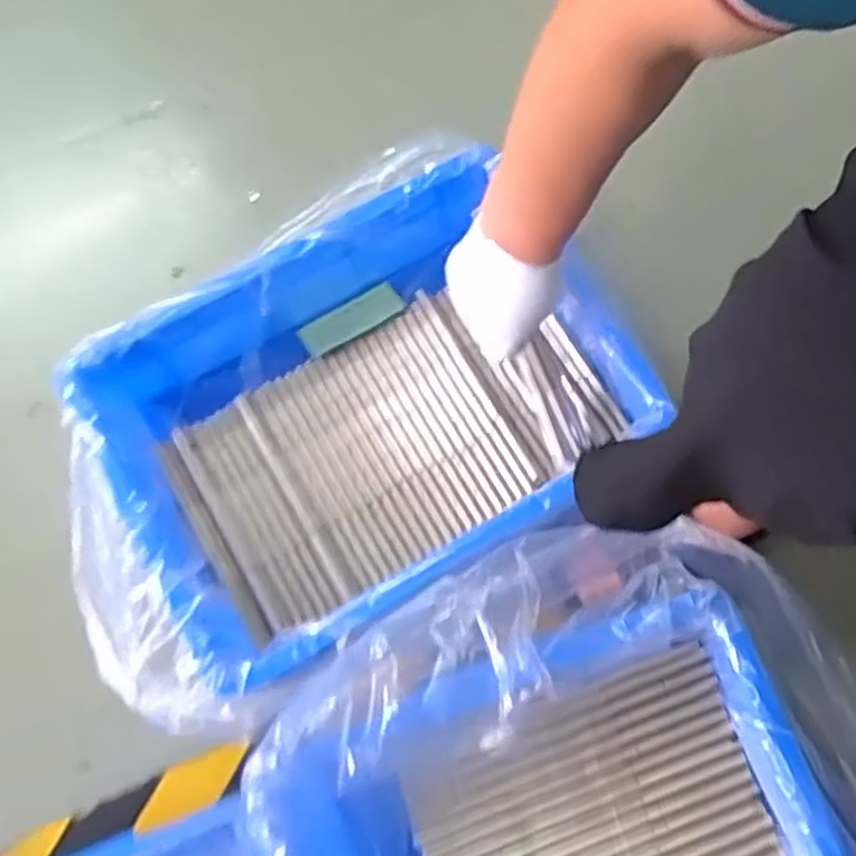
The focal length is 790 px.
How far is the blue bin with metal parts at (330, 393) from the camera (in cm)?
67.3
